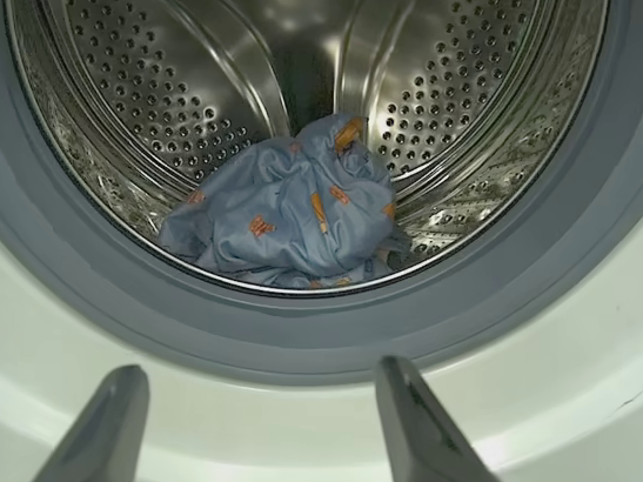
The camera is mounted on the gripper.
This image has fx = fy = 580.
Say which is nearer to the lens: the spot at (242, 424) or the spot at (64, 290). The spot at (64, 290)
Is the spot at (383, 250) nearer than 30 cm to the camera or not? No
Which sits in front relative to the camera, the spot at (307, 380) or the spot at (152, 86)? The spot at (307, 380)
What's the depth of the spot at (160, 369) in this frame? 29.3 cm
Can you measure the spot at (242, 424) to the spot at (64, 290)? 12.4 cm
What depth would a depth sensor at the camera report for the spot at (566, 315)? 29.0 cm
